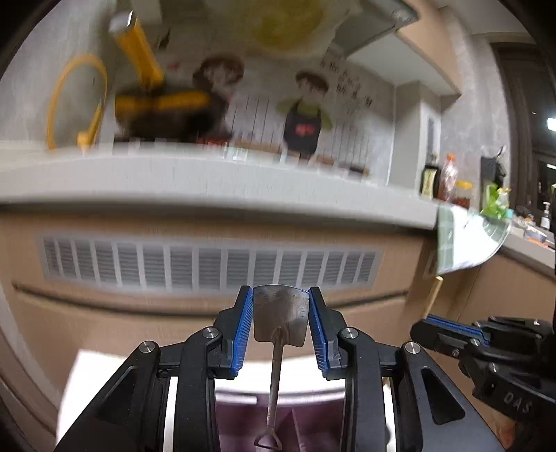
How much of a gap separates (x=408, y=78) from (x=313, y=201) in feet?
3.67

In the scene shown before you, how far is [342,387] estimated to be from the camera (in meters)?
0.20

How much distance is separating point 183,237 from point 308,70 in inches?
35.50

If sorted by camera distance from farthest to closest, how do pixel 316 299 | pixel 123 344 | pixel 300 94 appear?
pixel 300 94, pixel 123 344, pixel 316 299

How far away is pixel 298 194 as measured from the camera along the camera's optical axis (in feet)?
0.80

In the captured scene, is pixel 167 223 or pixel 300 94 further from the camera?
pixel 300 94

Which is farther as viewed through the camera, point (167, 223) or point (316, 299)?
point (167, 223)

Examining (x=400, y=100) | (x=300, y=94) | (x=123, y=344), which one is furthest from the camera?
(x=400, y=100)

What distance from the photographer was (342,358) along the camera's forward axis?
6.7 centimetres

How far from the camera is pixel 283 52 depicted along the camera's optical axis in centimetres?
61.6

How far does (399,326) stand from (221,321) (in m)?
0.54

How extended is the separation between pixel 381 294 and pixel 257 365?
0.28 m

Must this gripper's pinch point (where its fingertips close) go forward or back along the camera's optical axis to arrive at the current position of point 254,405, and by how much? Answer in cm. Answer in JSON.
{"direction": "forward", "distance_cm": 3.2}

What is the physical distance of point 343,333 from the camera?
0.08 m

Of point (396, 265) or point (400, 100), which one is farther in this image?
point (400, 100)

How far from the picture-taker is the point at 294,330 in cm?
10.5

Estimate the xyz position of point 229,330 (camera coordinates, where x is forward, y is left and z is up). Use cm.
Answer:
(8.2, 2.0, -4.0)

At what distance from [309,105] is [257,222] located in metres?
0.75

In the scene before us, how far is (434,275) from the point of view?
18.09 inches

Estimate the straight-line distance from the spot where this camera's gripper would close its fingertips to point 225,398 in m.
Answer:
0.14

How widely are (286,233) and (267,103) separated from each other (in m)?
0.68

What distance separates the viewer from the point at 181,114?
0.35 metres

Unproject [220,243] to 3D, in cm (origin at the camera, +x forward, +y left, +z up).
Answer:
(25.6, 7.2, -1.1)

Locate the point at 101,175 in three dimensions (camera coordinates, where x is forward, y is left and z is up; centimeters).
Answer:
(16.3, 18.9, 6.3)

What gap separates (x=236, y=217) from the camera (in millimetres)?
255

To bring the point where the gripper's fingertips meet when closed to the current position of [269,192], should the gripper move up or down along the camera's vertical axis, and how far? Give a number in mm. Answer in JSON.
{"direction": "up", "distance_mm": 81}

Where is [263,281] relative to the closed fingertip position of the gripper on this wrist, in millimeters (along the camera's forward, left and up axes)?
(159, 20, -30)
